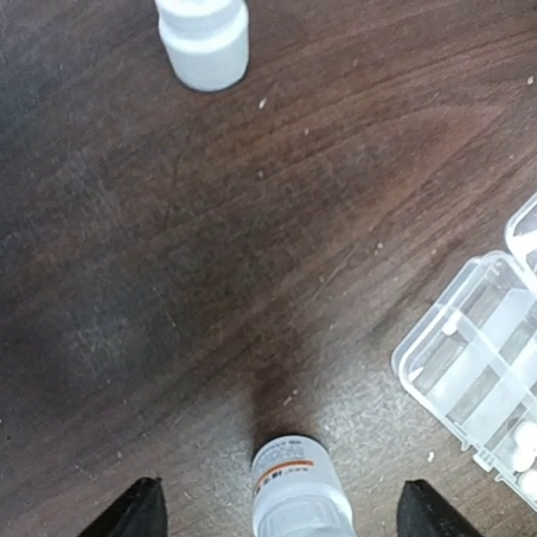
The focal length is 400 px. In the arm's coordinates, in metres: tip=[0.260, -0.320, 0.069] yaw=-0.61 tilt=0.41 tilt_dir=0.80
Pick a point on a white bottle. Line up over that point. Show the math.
White bottle: pixel (304, 530)
Spot straight below the gripper: (273, 428)
Offset right in the picture ≈ 0.006 m
Offset up in the picture ≈ -0.010 m
Picture right, in the arm's axes = (cos(yaw), sin(yaw)) = (cos(-0.61), sin(-0.61)) = (0.820, -0.573)
Picture up, in the arm's axes = (-sin(yaw), cos(yaw)) = (0.573, 0.820)
Move = offset right · picture right + offset up · picture up = 0.006 · (0.820, -0.573) + (-0.010) · (0.573, 0.820) = (-0.001, -0.012) m
Target = tip + move = (0.260, -0.320) + (-0.001, -0.012) = (0.259, -0.332) m
Length of the move = √((-0.001)² + (-0.012)²) = 0.012 m
Lined up to begin with (within 0.02 m)? 0.012 < 0.02, so yes
